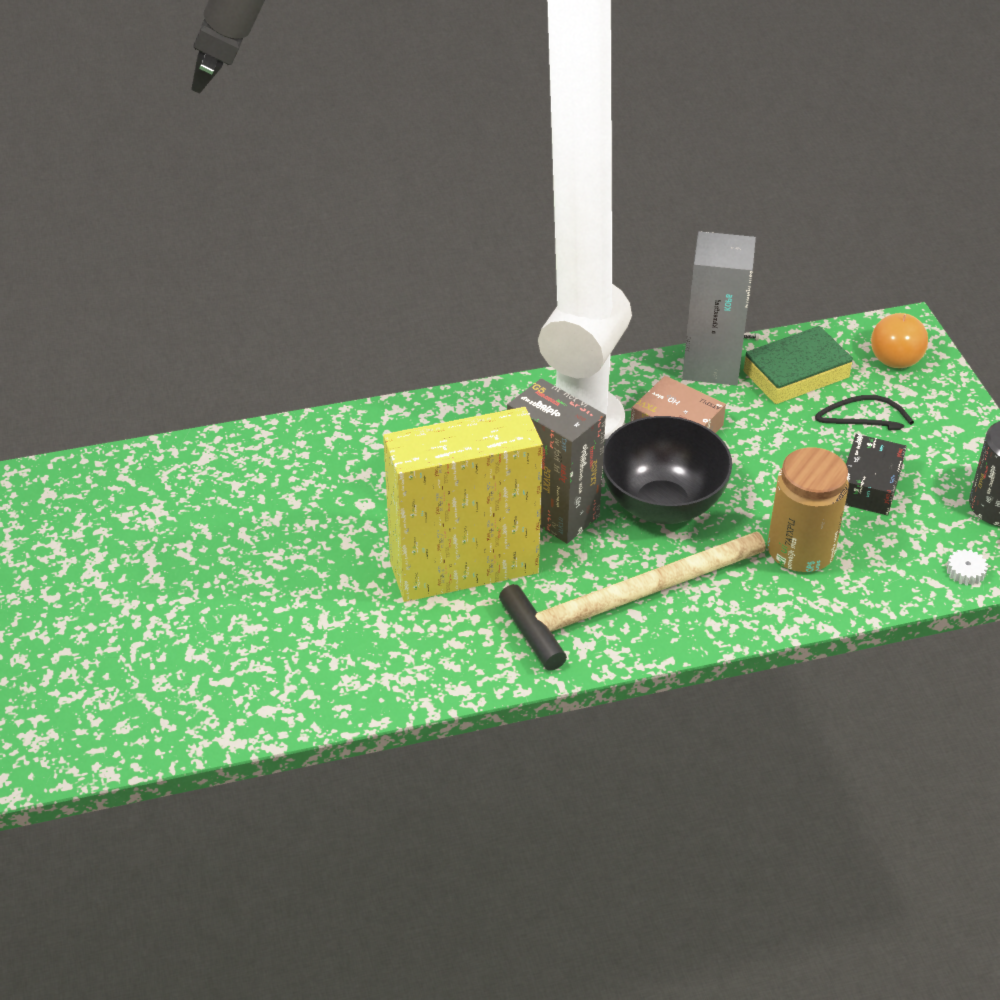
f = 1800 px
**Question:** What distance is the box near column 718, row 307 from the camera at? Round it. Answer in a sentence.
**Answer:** Measured from the camera, the box near column 718, row 307 is 218cm away.

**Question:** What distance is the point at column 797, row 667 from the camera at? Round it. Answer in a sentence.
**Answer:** Measured from the camera, the point at column 797, row 667 is 298cm away.

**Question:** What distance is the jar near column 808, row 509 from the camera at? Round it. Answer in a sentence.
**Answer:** Measured from the camera, the jar near column 808, row 509 is 196cm away.

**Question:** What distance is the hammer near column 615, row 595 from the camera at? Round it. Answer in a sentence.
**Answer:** Measured from the camera, the hammer near column 615, row 595 is 197cm away.

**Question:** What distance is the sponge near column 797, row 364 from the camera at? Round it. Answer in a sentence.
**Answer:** Measured from the camera, the sponge near column 797, row 364 is 224cm away.

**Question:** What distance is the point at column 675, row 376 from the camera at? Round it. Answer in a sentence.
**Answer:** Measured from the camera, the point at column 675, row 376 is 227cm away.

